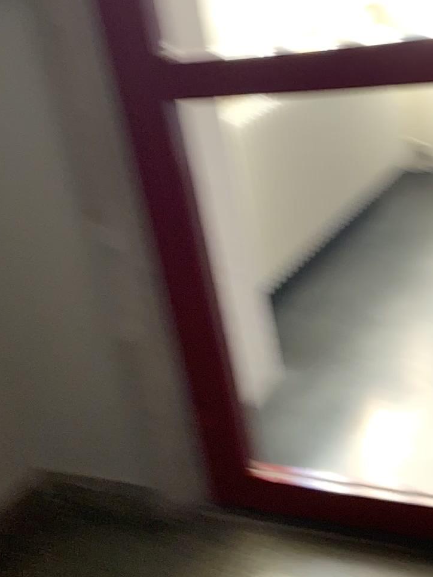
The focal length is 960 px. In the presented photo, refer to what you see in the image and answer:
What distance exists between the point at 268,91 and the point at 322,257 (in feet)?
6.26

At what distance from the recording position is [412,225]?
3.86m

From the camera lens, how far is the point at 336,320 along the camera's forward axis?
10.5ft

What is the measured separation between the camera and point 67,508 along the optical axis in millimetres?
2515

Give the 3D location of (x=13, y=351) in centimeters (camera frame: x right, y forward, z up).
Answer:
(-51, 246, -16)

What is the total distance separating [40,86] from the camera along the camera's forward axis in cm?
203

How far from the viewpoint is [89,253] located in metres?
2.15

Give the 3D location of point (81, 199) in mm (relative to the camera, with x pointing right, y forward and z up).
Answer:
(-293, 2091, 194)

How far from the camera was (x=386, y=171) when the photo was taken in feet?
14.2

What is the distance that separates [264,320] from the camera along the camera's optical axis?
319cm

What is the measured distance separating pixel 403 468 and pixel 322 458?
218 millimetres

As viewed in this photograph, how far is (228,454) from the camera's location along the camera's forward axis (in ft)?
7.55

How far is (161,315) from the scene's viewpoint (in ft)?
7.17

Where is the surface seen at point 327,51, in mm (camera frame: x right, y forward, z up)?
(203, 1735, 434)
